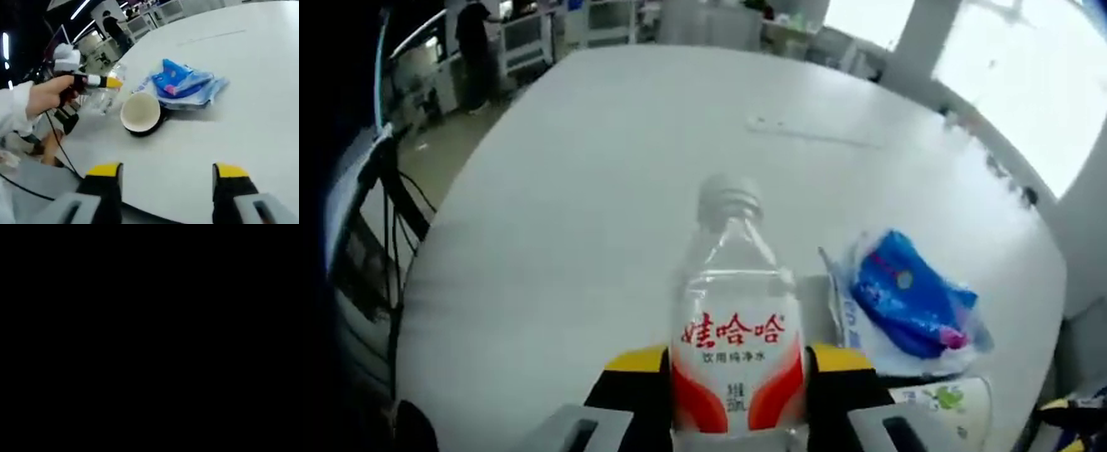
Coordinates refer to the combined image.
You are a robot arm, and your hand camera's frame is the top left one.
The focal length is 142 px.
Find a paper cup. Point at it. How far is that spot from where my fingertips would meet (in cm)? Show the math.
Where the fingertips would meet: at (177, 160), depth ≈ 12.8 cm
Paper cup: at (140, 112), depth ≈ 27.1 cm
Forward = object depth − fingertip depth = 27.1 − 12.8 = 14.3 cm
Right of the fingertips ≈ -6.0 cm
Down from the fingertips ≈ -3.5 cm
Distance = √(forward² + right² + down²) = √(14.3² + (-6.0)² + (-3.5)²) = 15.9 cm
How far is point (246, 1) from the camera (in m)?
2.807
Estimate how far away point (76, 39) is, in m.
4.424
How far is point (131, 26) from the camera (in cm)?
271.2
